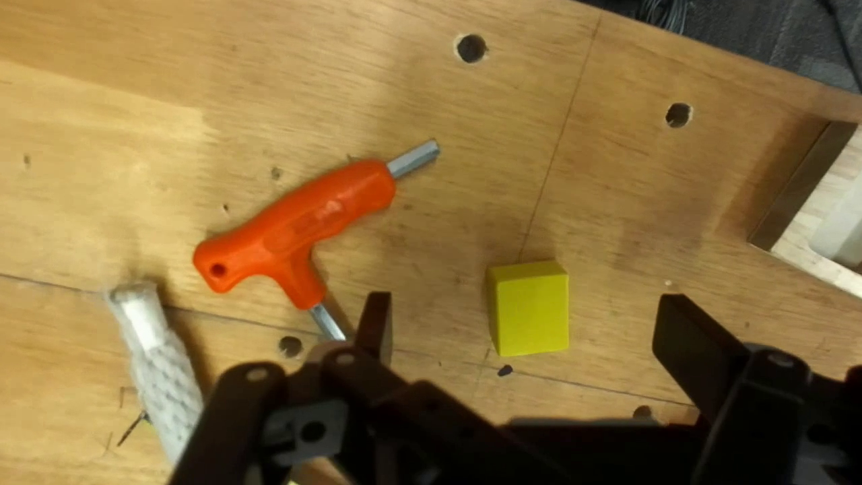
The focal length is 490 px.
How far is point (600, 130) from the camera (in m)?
0.18
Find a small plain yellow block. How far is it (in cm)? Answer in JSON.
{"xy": [528, 287], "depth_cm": 17.9}
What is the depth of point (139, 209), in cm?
17.8
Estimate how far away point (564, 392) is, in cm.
21.6
